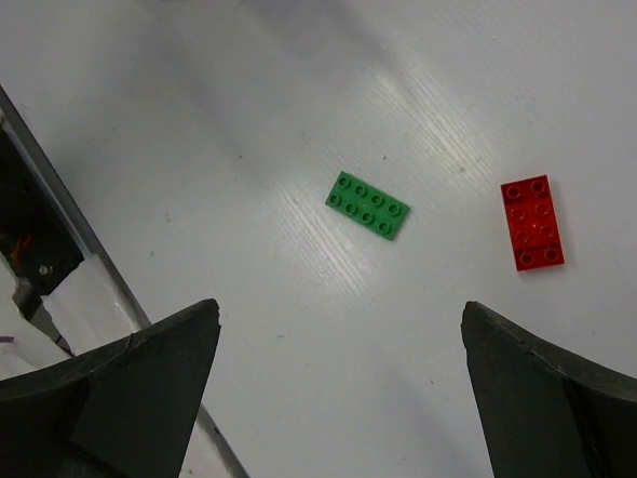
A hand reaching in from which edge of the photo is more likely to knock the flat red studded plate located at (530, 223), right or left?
right
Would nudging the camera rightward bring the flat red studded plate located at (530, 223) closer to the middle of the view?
yes
